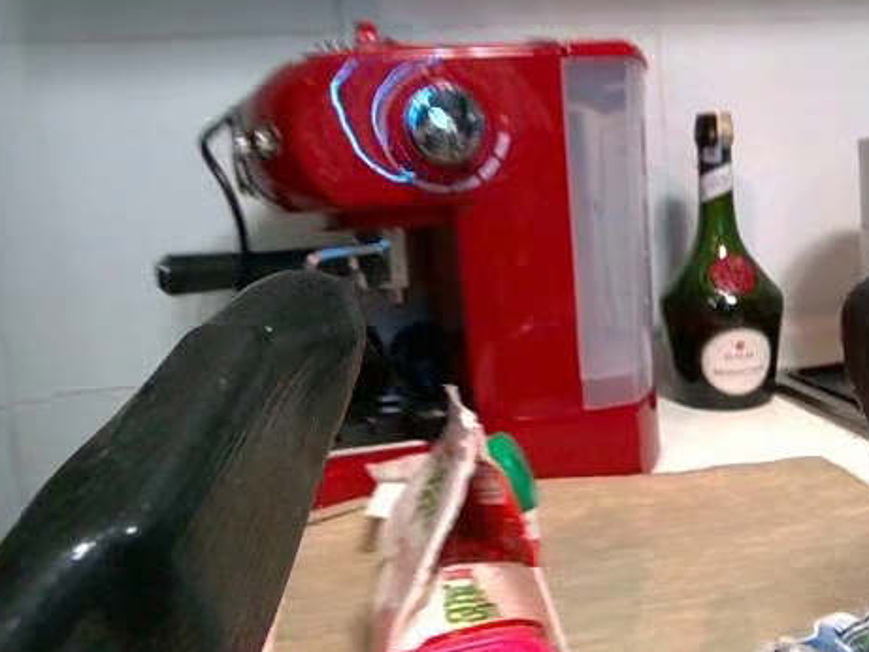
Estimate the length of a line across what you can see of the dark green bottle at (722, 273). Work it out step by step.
Actual size ≈ 22.9 cm
Endpoints: (722, 114), (722, 407)
Size in pixels = 407 - 114 = 293 px
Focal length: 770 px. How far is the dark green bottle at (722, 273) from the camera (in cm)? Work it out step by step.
Depth = focal length * actual size / size in pixels = 770 * 22.9 / 293 = 60.2 cm
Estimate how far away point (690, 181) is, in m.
0.68
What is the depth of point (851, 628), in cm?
22.0
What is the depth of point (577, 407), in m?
0.46
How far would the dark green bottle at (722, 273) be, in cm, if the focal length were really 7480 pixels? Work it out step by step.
Depth = focal length * actual size / size in pixels = 7480 * 22.9 / 293 = 584.6 cm
